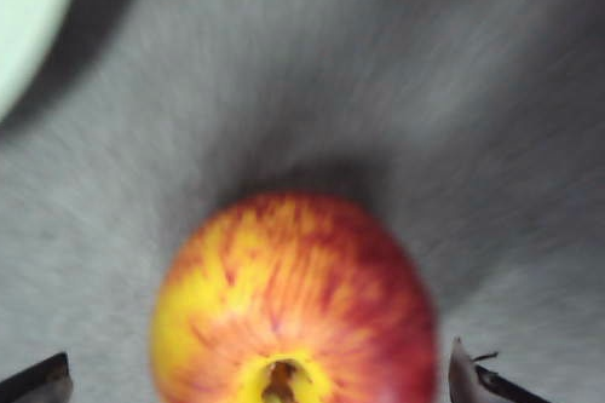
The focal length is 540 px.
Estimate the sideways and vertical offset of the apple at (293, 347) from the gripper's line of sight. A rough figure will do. 6 millimeters to the right and 16 millimeters up
